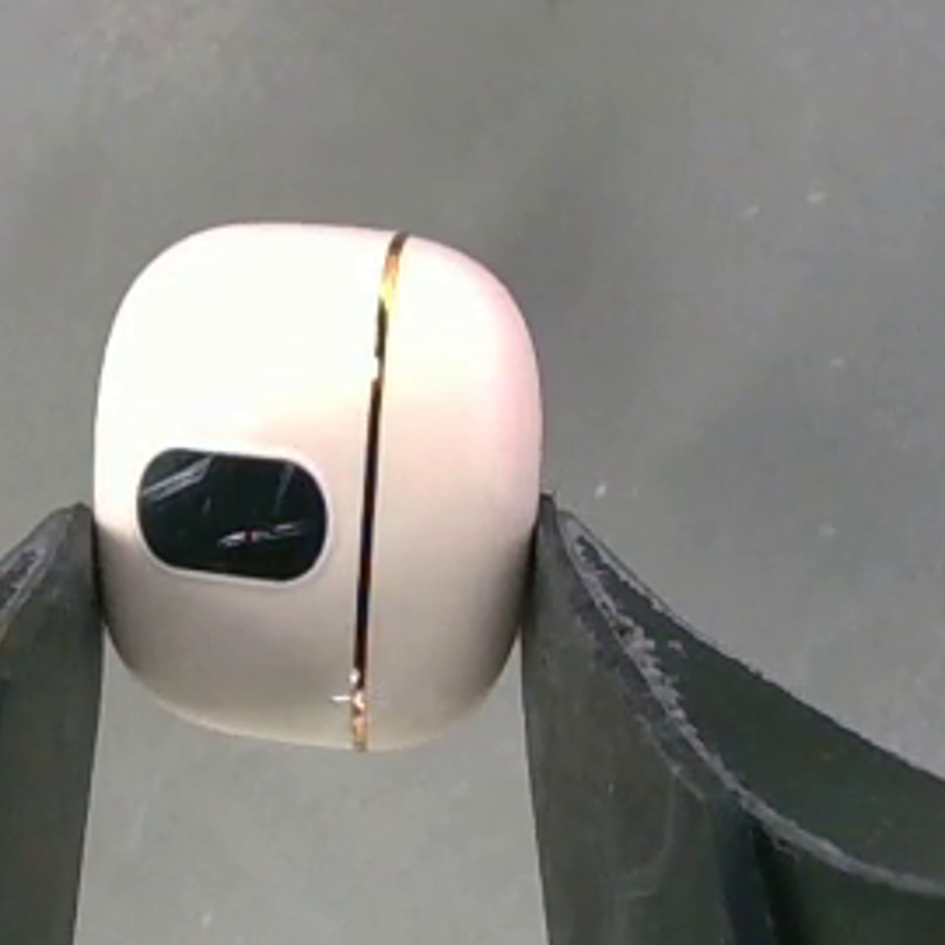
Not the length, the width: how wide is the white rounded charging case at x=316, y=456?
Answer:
It's about 4.3 centimeters across.
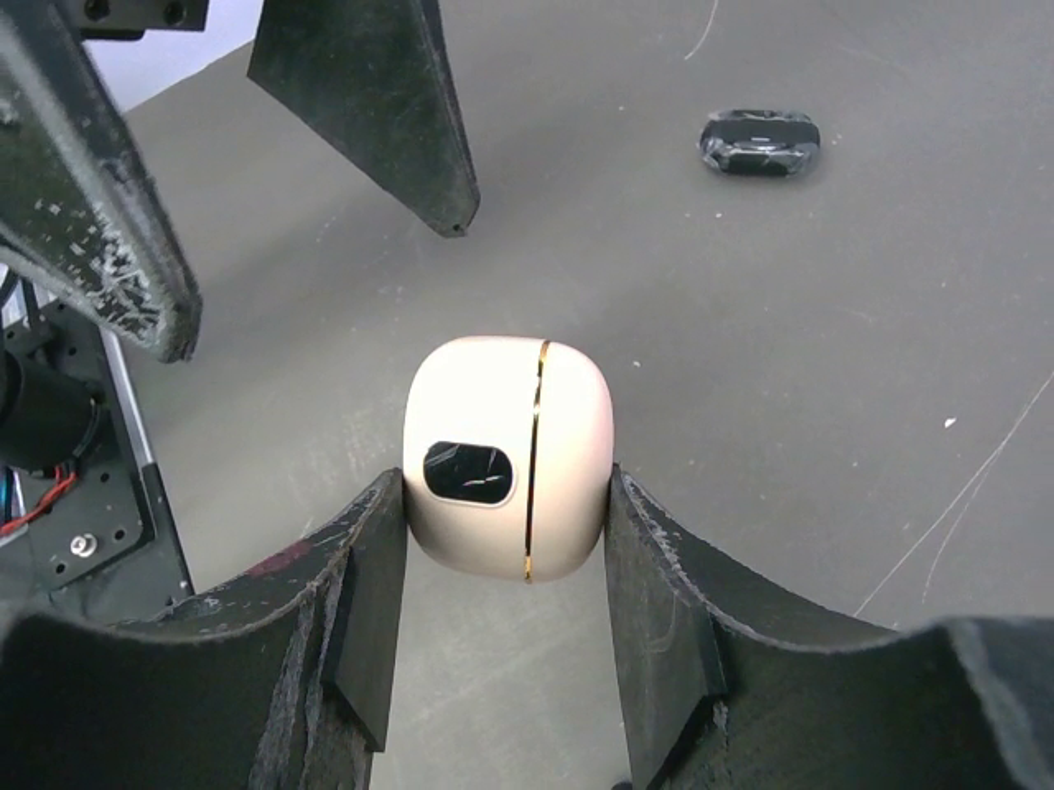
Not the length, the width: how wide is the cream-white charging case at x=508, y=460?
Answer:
It's about 4.3 centimeters across.
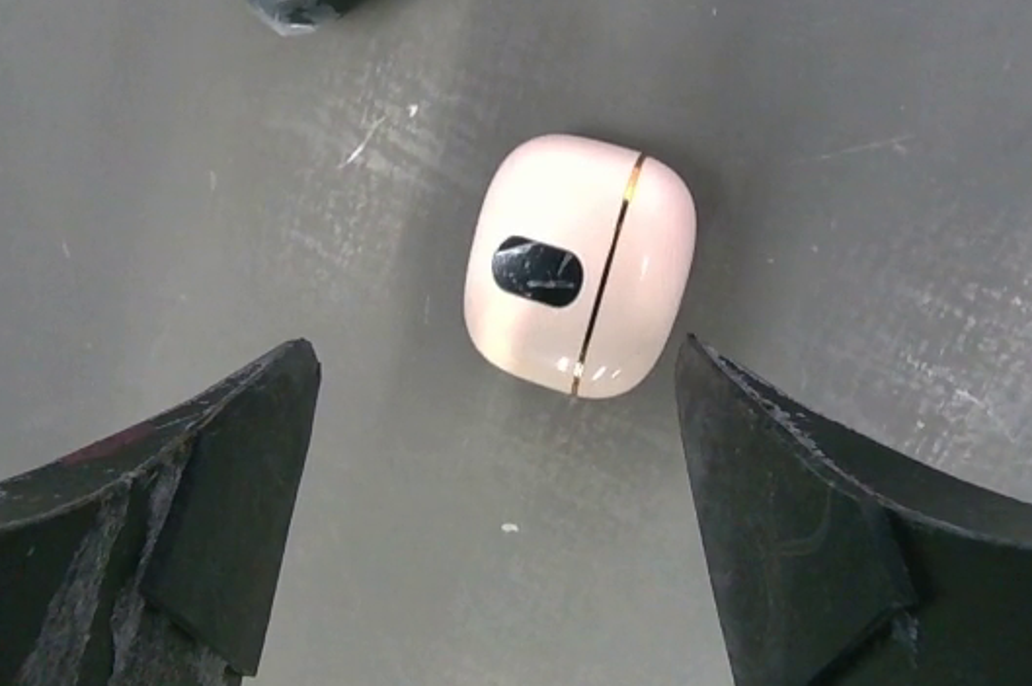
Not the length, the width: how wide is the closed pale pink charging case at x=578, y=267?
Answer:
It's about 4.3 centimeters across.
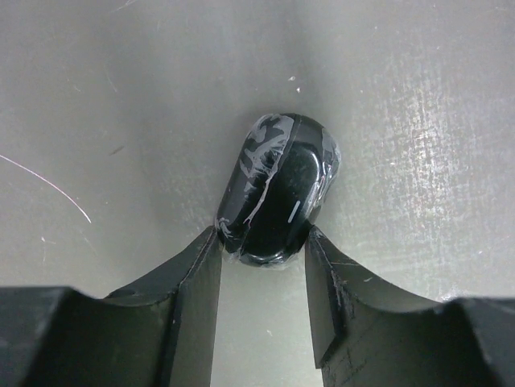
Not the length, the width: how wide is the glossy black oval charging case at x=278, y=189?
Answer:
It's about 3.9 centimeters across.
